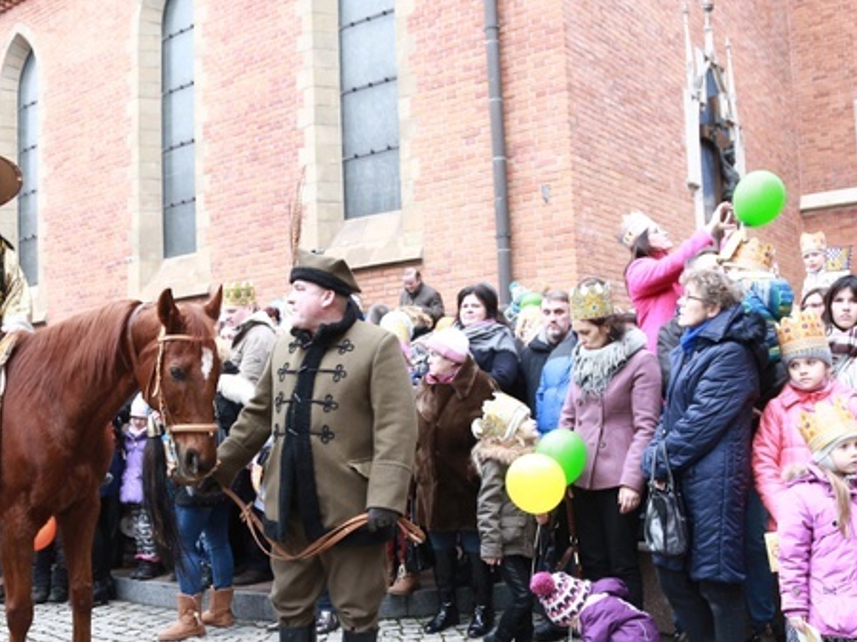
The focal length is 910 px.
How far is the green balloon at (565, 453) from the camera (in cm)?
478.1
